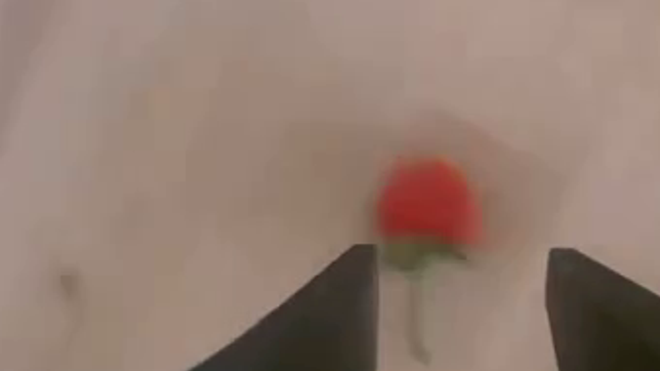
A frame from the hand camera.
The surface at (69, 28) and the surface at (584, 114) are 12.6cm apart.
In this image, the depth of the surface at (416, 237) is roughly 15.8cm.
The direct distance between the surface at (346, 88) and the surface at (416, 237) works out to 4.1cm.
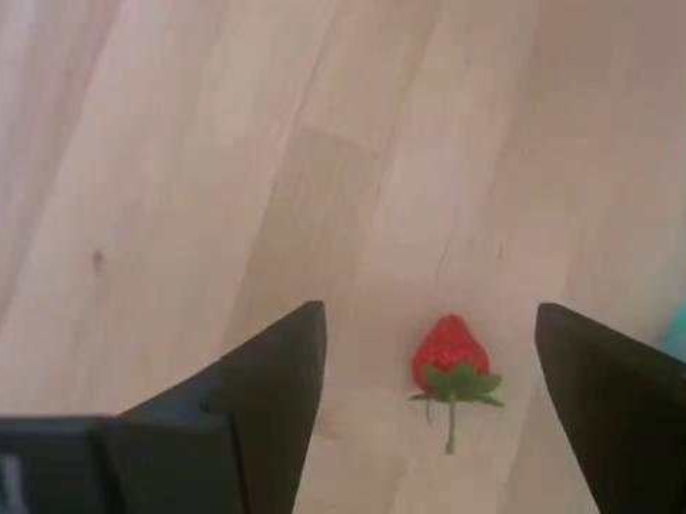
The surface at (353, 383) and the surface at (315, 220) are 7.2cm apart.
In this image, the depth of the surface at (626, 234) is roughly 20.1cm.
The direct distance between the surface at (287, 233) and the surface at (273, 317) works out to 3.7cm.
